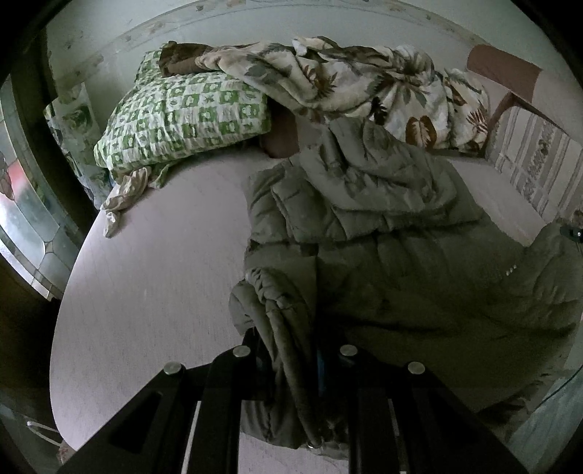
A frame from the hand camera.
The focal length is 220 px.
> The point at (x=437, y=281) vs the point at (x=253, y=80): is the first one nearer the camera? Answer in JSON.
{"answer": true}
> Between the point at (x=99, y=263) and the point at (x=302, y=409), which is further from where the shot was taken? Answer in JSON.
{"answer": "point at (x=99, y=263)"}
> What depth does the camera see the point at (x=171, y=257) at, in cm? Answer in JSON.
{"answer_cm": 35.2}
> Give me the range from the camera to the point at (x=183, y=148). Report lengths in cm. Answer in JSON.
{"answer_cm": 46.0}
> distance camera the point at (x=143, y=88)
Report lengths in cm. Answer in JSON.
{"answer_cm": 40.3}
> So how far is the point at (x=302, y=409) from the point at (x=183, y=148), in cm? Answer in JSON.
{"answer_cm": 56.1}
